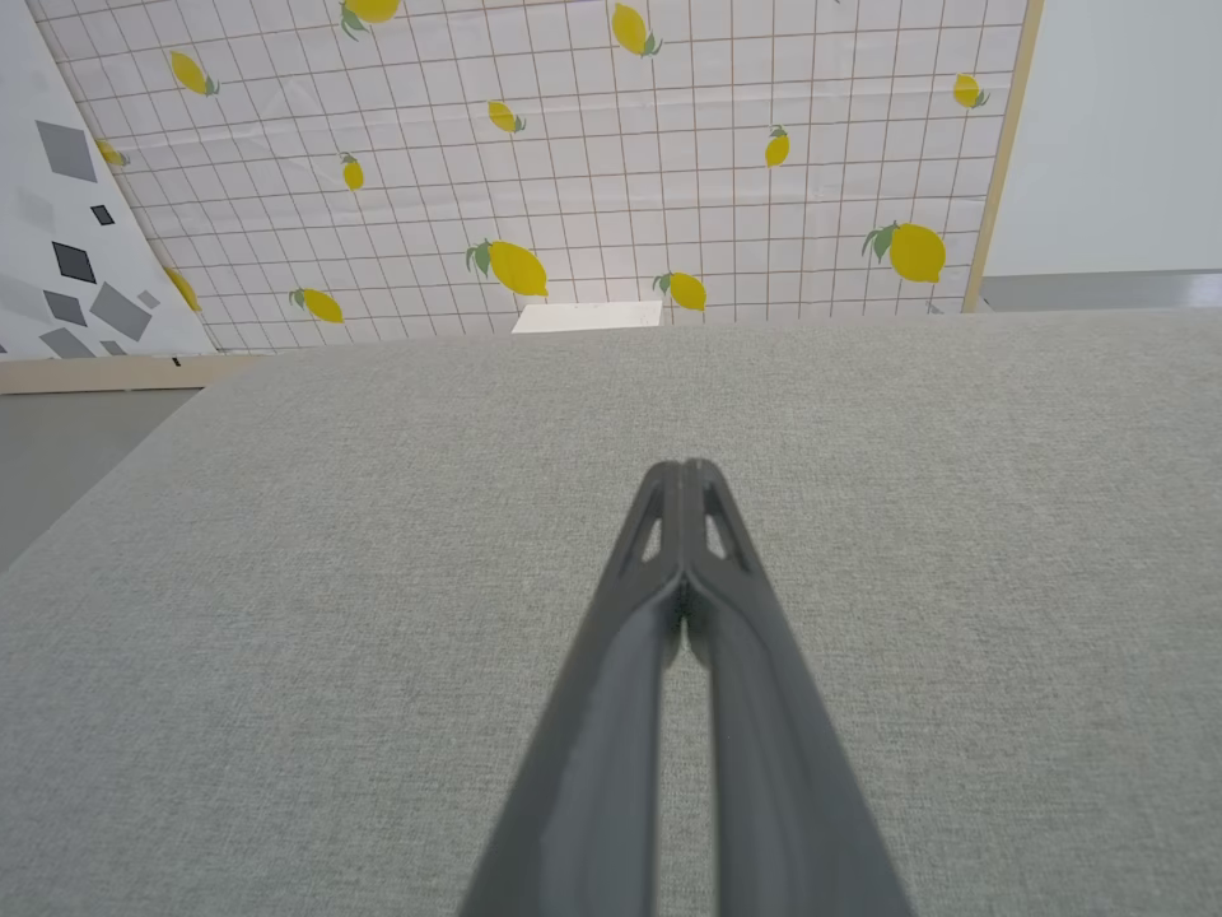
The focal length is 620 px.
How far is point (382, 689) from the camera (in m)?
0.233
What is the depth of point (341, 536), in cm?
30.0
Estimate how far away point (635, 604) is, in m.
0.077
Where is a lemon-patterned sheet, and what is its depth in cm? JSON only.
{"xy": [409, 167], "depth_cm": 87.0}
